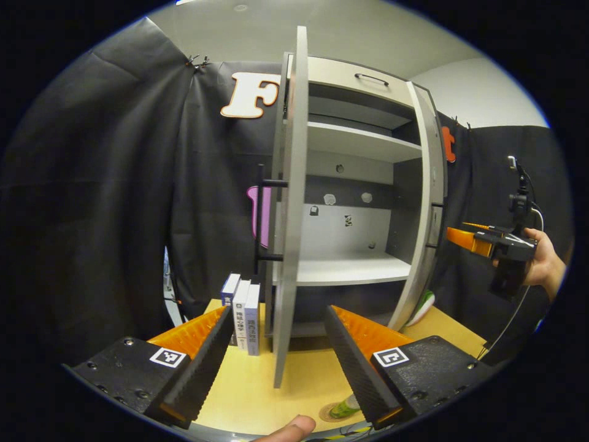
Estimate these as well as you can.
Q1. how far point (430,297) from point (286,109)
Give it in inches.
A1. 37 in

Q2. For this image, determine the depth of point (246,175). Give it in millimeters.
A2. 758 mm

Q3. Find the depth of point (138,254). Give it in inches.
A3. 19 in

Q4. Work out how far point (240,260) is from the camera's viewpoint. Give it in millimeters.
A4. 816 mm

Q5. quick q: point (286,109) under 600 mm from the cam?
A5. yes

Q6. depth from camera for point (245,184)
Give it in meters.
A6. 0.76 m

